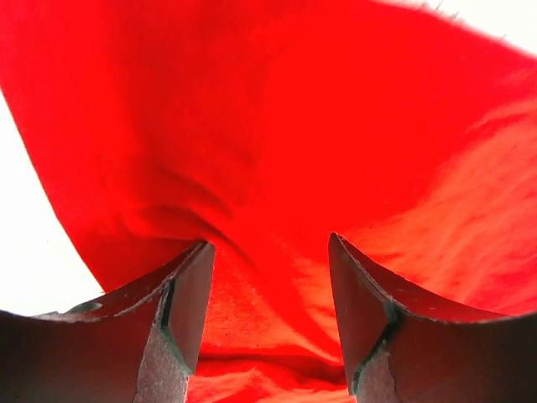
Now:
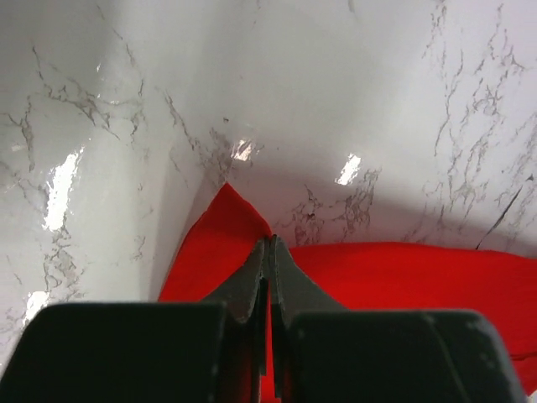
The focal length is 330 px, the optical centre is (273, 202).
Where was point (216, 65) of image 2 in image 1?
out of view
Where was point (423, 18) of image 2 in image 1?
out of view
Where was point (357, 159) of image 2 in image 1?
out of view
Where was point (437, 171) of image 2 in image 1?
out of view
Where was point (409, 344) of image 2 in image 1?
on the gripper
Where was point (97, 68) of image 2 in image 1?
out of view
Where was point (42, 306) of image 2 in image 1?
out of view
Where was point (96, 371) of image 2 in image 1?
on the gripper
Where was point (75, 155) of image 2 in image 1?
out of view
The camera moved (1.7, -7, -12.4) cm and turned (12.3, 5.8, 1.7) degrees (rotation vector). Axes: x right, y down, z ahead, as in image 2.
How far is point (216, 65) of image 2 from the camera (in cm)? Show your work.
Match in image 1: out of view, so can't triangulate
Estimated depth ≈ 17.0 cm
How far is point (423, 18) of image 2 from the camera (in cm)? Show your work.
Match in image 1: out of view, so can't triangulate
Estimated depth ≈ 19.0 cm
